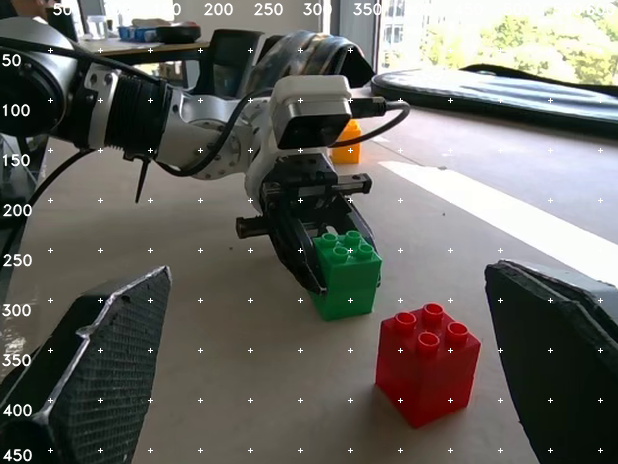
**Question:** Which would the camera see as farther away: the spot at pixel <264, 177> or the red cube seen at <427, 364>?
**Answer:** the spot at pixel <264, 177>

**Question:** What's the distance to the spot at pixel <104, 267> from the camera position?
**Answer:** 31.4 centimeters

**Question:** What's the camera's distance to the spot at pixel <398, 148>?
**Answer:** 55.2 centimeters

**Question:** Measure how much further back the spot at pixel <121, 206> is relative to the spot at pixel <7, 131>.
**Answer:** 10.6 centimeters

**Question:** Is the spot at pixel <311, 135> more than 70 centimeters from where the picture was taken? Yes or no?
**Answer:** no

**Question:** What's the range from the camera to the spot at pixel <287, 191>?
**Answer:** 29.5 centimeters

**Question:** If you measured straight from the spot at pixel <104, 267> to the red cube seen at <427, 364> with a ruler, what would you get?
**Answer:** 23.2 centimeters

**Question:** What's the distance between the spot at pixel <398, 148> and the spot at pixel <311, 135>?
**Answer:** 28.8 centimeters

